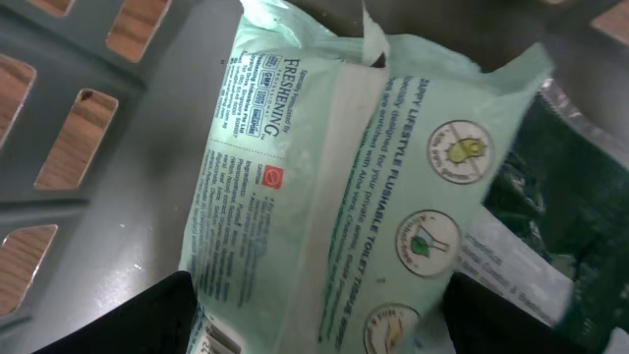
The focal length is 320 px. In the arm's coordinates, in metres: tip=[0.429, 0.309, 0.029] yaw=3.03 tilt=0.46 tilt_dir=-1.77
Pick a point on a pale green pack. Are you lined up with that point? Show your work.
Pale green pack: pixel (319, 283)
Where the gripper would land: (313, 290)
Gap right in the picture ≈ 0.000 m
Gap up in the picture ≈ 0.008 m
Picture right, in the arm's axes = (cos(yaw), sin(yaw)) = (cos(3.03), sin(3.03)) = (-0.994, 0.111)
Picture up, in the arm's axes = (-sin(yaw), cos(yaw)) = (-0.111, -0.994)
Move = gap right · picture right + gap up · picture up = 0.000 · (-0.994, 0.111) + 0.008 · (-0.111, -0.994) = (-0.001, -0.008) m
New position = tip + move = (0.429, 0.309) + (-0.001, -0.008) = (0.428, 0.301) m
Length of the move = √((-0.001)² + (-0.008)²) = 0.008 m
Lined up (within 0.02 m)? 0.008 < 0.02, so yes
